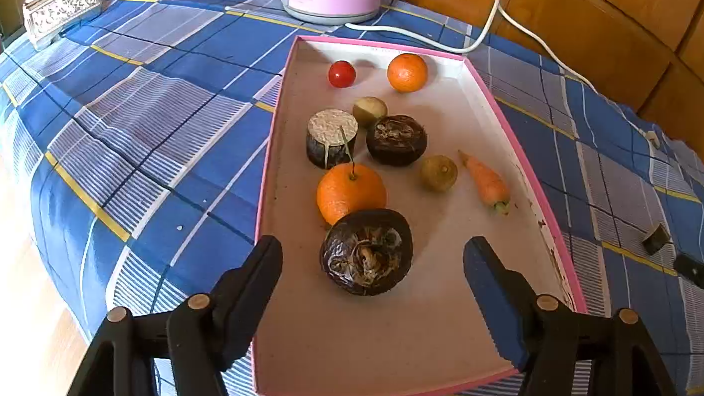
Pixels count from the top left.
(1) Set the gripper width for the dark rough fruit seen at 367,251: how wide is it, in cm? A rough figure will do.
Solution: About 5 cm across.
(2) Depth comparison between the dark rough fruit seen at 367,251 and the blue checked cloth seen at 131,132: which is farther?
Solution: The blue checked cloth, by depth.
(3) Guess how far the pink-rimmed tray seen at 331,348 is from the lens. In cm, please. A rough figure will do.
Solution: Looks like 14 cm.
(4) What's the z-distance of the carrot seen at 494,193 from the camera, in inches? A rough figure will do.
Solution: The camera is 8 in from the carrot seen at 494,193.
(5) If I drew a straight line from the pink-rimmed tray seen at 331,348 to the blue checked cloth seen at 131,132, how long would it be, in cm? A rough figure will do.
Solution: It comes to 23 cm.
